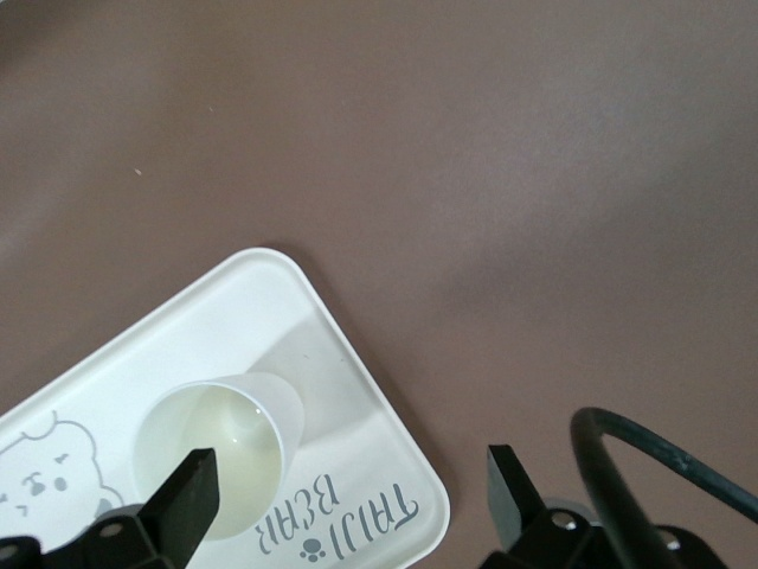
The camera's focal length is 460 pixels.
Along the tool axis, the cup at <245, 415> sits beyond the tool tip by 13 cm.
Before approaching the tray at <364, 503>, the arm must first move 0 cm to the right and 9 cm down.
In the pointing direction, the distance still to close between the jaws and the tray at <364, 503> is 12 cm.
The cup at <245, 415> lies to the gripper's left.
